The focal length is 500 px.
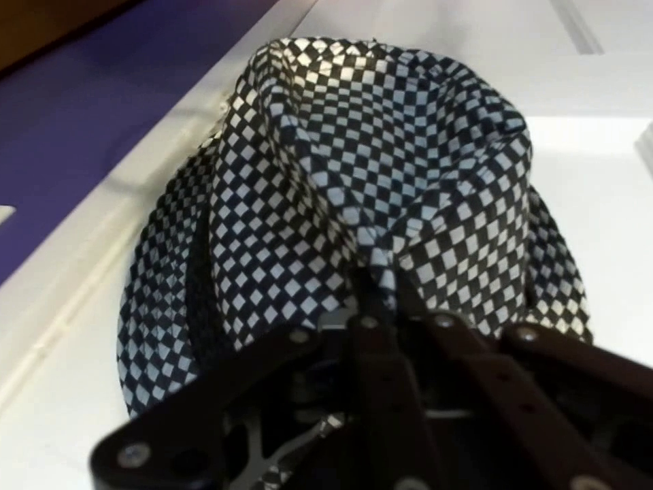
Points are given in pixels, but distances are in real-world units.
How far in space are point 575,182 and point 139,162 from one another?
378mm

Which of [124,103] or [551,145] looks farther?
[124,103]

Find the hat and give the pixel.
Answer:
(373, 143)

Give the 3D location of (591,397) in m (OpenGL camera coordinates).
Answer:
(0.056, -0.032, -0.110)

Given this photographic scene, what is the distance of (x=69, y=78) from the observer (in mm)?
681

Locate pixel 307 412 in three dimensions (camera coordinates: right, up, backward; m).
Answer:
(-0.005, -0.041, -0.123)

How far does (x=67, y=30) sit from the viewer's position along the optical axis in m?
0.785

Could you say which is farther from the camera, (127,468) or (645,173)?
(645,173)

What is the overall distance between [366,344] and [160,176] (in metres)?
0.348

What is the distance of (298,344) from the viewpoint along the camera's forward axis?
117mm

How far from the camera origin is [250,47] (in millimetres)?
673

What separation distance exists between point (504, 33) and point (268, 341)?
76.1cm

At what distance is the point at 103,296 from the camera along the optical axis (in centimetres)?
33.4

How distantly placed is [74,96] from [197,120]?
247 millimetres

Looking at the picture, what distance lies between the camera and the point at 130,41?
797 mm

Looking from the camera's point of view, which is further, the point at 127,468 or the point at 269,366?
the point at 269,366

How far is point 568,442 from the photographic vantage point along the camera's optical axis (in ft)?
0.265

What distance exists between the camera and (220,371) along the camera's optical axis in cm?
10.6
